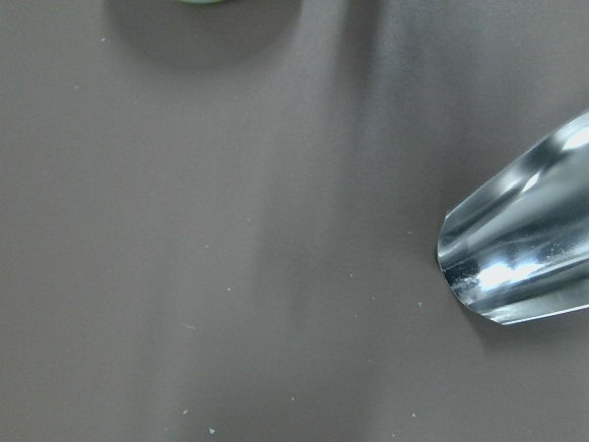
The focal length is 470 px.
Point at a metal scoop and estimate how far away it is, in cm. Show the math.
Pixel: (549, 239)
Endpoints: (535, 145), (573, 309)
Apparent size = √((573 − 535)² + (309 − 145)²) = 168 px
True size ≈ 9.7 cm
Depth = focal length × true size ÷ apparent size = 470 × 9.7 ÷ 168 = 27.1 cm
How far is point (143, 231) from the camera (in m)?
0.299
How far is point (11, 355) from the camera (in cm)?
29.6
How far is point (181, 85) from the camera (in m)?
0.310
